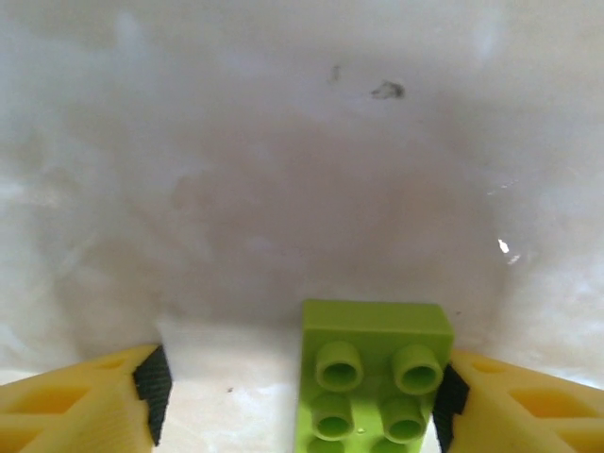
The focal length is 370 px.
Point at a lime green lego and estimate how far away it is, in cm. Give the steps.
Location: (376, 356)
Endpoints: (301, 376), (441, 380)
Span in pixels = √((441 − 301)² + (380 − 376)²) = 140 px
Real span ≈ 2.9 cm
Depth = focal length × real span ÷ span in pixels = 370 × 2.9 ÷ 140 = 7.7 cm
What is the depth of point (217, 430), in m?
0.105
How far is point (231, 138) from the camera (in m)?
0.068
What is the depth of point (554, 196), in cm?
7.2
